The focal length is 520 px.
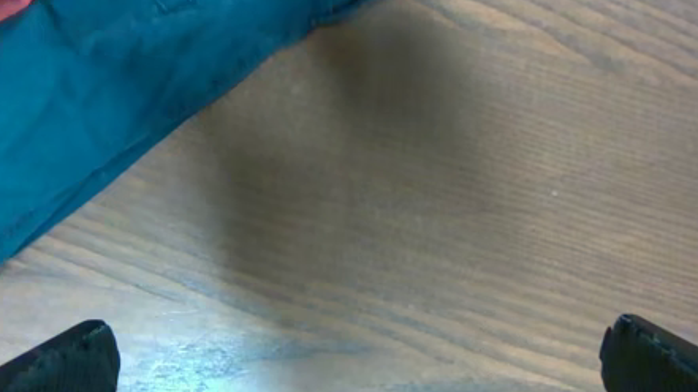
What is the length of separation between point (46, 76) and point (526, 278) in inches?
9.25

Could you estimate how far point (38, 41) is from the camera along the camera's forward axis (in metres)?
0.193

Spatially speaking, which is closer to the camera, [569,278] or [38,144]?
[38,144]

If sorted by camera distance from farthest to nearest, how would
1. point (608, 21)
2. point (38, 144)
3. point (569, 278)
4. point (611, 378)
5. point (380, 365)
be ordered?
point (608, 21)
point (569, 278)
point (380, 365)
point (38, 144)
point (611, 378)

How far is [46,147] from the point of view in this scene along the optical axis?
0.641 feet

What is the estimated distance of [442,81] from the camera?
0.280 meters

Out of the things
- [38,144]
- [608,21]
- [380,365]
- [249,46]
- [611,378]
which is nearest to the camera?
[611,378]

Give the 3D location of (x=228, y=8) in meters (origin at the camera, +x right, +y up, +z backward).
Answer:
(-0.050, 0.079, -0.212)

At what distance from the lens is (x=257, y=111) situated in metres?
0.262

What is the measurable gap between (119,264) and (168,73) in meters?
0.093

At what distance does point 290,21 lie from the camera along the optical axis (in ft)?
0.746

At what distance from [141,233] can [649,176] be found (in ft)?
0.899

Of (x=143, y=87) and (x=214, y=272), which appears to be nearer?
(x=143, y=87)

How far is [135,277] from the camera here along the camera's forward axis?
241 mm

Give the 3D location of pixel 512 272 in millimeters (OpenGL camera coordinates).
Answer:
(84, -40, -267)

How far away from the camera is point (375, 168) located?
266 millimetres

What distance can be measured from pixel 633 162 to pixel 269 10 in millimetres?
218

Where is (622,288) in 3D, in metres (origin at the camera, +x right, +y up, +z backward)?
(0.147, -0.049, -0.274)

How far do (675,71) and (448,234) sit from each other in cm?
18.0

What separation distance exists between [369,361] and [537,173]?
133mm

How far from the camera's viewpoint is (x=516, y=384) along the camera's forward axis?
0.844 feet

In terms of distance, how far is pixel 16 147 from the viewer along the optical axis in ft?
0.623

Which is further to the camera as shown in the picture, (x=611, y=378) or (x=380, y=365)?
(x=380, y=365)
